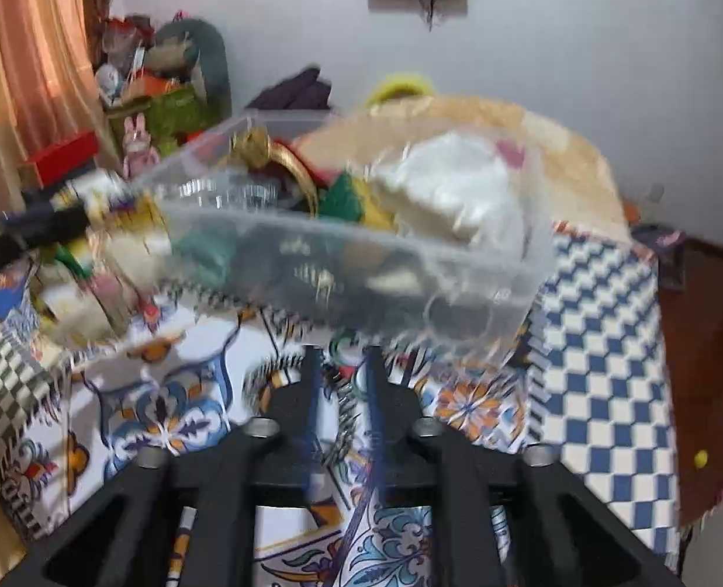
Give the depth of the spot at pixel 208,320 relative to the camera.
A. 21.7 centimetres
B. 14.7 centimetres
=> A. 21.7 centimetres
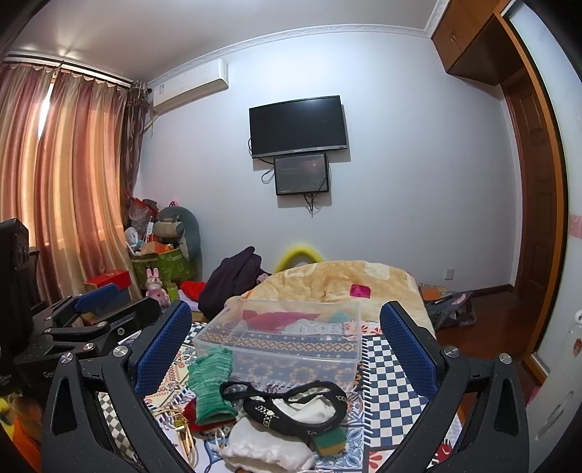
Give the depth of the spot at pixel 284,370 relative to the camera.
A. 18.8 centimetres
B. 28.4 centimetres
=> B. 28.4 centimetres
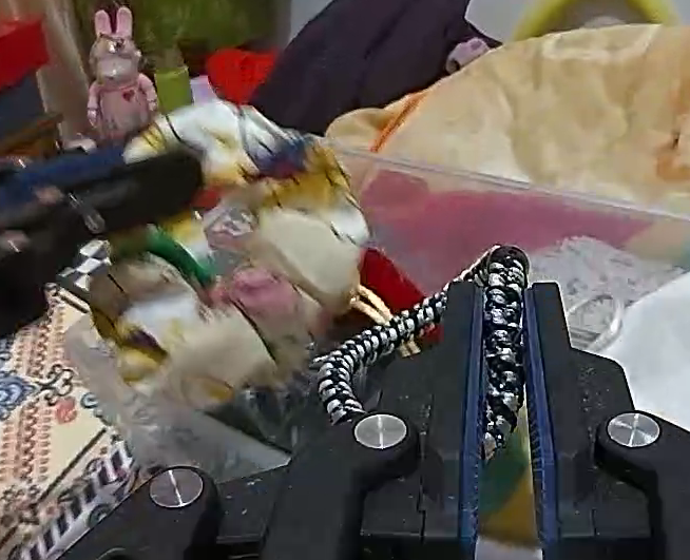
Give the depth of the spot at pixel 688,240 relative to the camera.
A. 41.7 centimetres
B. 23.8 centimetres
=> B. 23.8 centimetres
